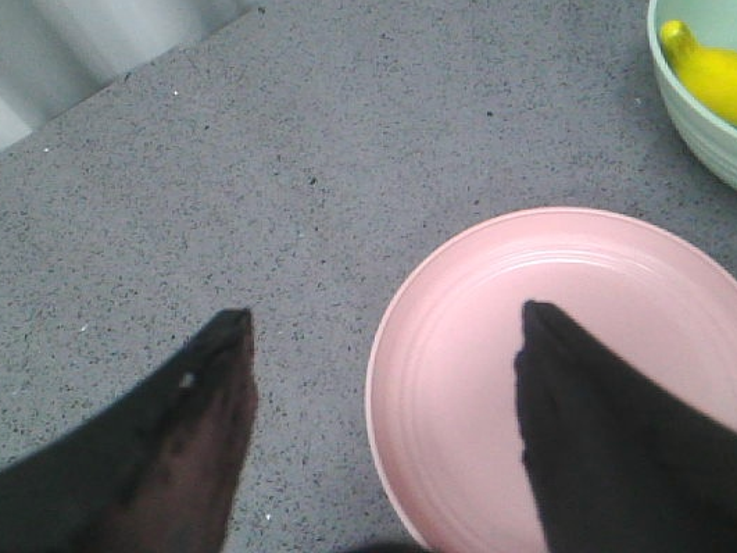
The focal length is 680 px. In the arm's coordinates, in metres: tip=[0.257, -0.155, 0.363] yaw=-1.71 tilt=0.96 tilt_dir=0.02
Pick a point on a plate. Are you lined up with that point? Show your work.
Plate: at (661, 303)
Going straight down, the gripper lands: below the picture
Error right in the picture ≈ 0.104 m
Error up in the picture ≈ 0.115 m
Picture right, in the arm's axes = (cos(yaw), sin(yaw)) = (cos(-1.71), sin(-1.71)) = (-0.139, -0.990)
Picture up, in the arm's axes = (-sin(yaw), cos(yaw)) = (0.990, -0.139)
Move = error right · picture right + error up · picture up = 0.104 · (-0.139, -0.990) + 0.115 · (0.990, -0.139) = (0.099, -0.119) m
Target = tip + move = (0.257, -0.155) + (0.099, -0.119) = (0.356, -0.274) m
Distance to move = √(0.099² + (-0.119)²) = 0.155 m
Lined up (within 0.02 m)? 0.155 ≥ 0.02, so no
